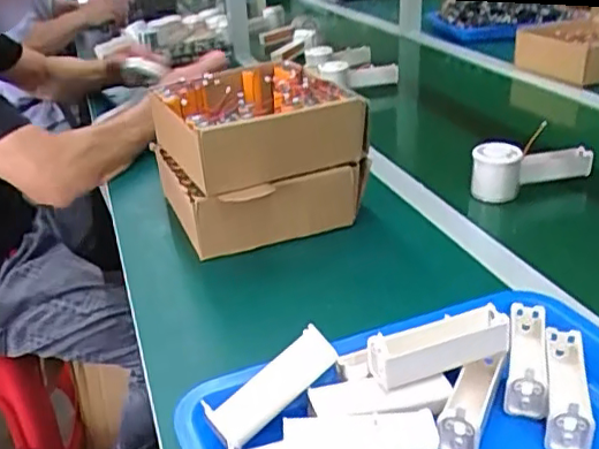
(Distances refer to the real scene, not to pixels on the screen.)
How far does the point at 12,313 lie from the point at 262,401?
2.337 feet

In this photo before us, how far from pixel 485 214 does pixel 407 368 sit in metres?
0.467

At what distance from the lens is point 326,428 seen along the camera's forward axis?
0.445 m

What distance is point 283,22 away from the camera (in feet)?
8.027

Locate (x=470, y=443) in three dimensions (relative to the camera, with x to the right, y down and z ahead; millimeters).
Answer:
(114, 147, 447)

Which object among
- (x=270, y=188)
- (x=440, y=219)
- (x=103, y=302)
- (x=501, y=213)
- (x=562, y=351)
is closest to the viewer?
(x=562, y=351)

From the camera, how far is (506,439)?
0.486 metres

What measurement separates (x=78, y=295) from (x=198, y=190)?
0.426 m

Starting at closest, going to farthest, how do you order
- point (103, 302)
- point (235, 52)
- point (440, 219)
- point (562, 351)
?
point (562, 351)
point (440, 219)
point (103, 302)
point (235, 52)

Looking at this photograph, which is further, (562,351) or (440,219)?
(440,219)

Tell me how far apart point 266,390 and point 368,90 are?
110.0 cm

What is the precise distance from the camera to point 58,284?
1056mm

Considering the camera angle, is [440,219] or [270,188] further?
[440,219]

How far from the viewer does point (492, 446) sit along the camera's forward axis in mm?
481

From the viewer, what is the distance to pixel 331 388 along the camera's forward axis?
0.484m

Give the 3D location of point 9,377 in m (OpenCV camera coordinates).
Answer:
(-0.511, 0.270, 1.135)

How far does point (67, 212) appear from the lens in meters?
1.191

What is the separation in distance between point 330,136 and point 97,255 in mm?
776

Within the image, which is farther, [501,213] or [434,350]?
[501,213]

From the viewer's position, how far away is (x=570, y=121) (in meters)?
1.400

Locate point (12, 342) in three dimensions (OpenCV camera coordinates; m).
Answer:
(-0.468, 0.192, 1.048)

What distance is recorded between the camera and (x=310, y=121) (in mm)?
745

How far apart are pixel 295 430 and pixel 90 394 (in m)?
0.886
